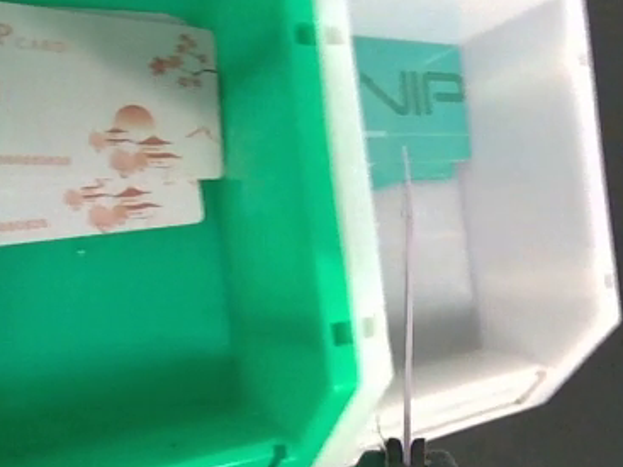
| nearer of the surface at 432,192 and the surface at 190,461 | surface at 190,461 |
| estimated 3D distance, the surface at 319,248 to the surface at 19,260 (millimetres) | 102 |
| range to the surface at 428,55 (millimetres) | 298 |
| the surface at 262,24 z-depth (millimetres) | 210 |
